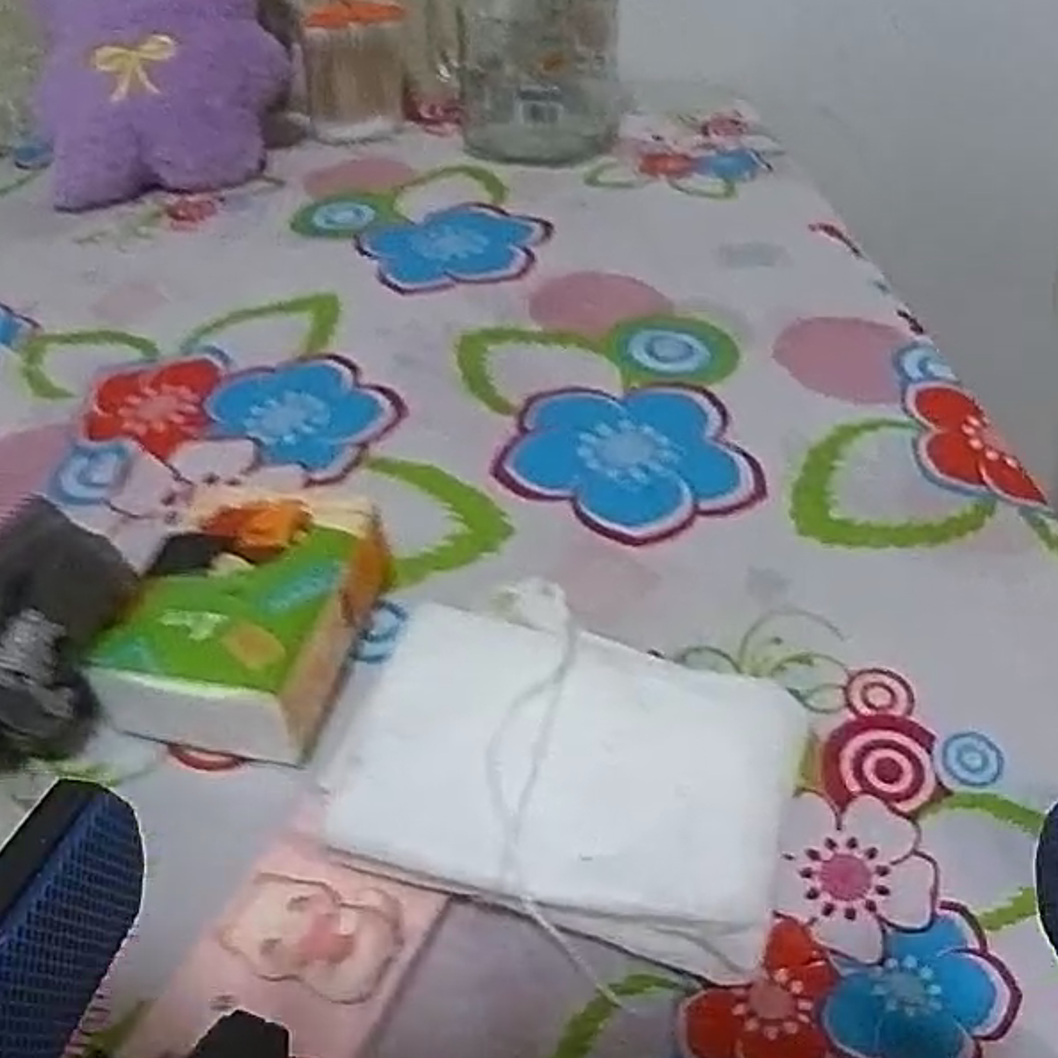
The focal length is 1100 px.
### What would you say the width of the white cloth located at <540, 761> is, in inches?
3.4in.

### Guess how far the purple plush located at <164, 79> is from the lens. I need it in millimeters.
498mm.

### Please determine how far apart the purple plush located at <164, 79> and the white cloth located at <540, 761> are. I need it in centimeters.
43.8cm.

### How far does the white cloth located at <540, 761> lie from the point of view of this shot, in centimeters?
20.6cm.

